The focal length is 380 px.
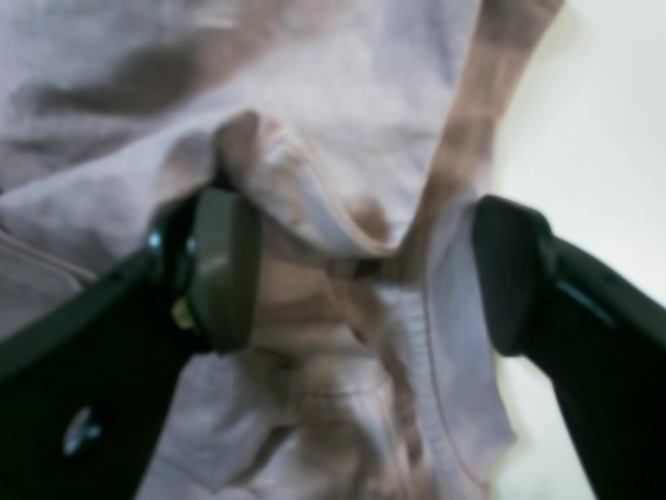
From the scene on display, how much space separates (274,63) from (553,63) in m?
0.075

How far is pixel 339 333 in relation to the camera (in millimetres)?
103

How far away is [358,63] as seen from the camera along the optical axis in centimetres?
9.2

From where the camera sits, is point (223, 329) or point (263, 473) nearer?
point (223, 329)

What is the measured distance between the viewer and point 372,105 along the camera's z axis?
91mm

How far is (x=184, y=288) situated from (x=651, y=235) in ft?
0.400

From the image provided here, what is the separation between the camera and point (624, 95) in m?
0.096

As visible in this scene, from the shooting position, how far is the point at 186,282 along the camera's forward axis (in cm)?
7.7

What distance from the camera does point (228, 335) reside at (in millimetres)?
79

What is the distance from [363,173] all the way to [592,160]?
0.215ft

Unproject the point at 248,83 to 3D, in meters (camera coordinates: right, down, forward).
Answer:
(-0.021, -0.042, 0.099)

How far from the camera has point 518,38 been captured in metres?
0.093

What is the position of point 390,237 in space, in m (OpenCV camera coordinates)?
(0.014, -0.003, 0.093)

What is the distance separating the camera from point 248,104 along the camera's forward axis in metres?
0.097

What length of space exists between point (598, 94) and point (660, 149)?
23 millimetres

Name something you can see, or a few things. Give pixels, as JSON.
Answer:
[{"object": "hem", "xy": [338, 229]}]
